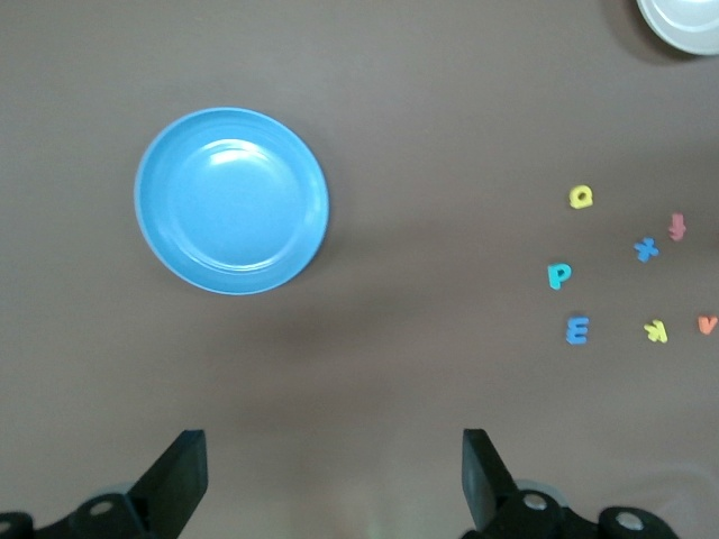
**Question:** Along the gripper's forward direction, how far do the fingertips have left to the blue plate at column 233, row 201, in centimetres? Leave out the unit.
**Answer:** 31.8

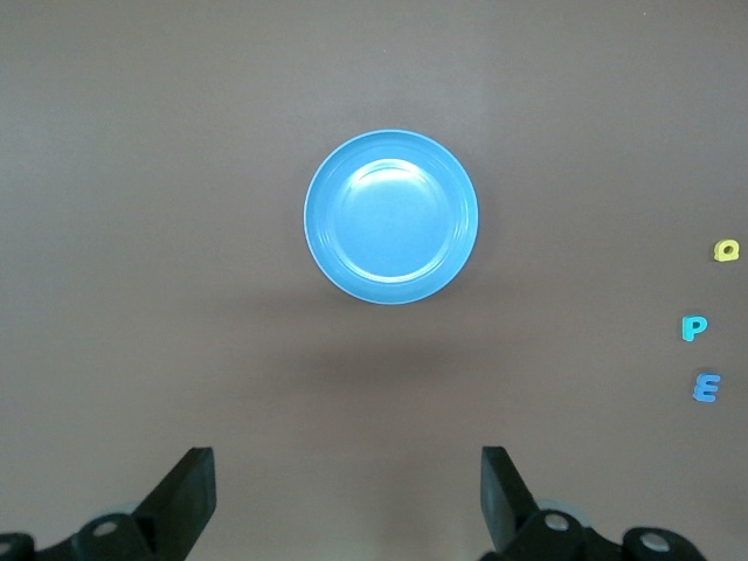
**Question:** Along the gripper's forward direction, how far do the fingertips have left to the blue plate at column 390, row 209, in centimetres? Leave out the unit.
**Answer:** 37.3

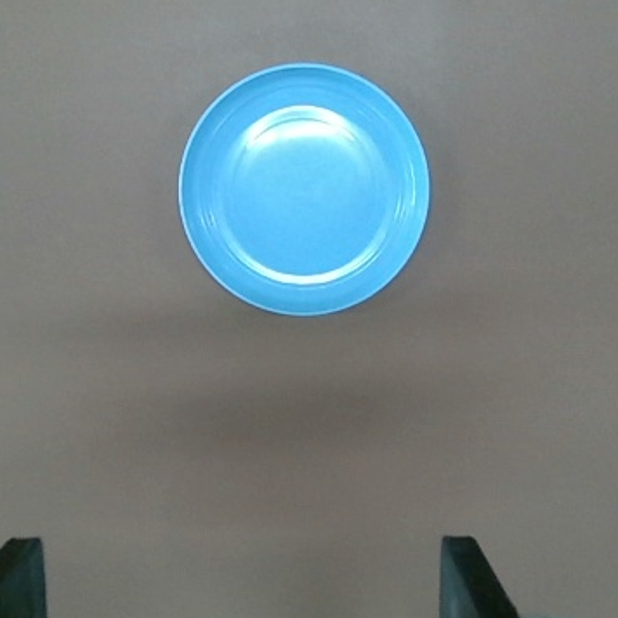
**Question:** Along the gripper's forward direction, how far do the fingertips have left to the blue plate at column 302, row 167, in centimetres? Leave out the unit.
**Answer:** 39.0

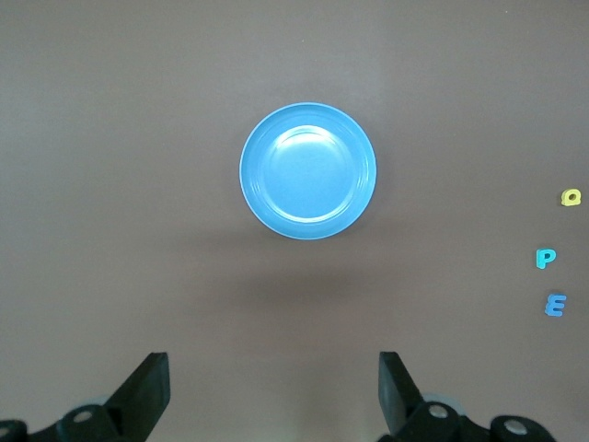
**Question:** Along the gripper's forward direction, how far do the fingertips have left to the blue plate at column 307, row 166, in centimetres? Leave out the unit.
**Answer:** 37.5

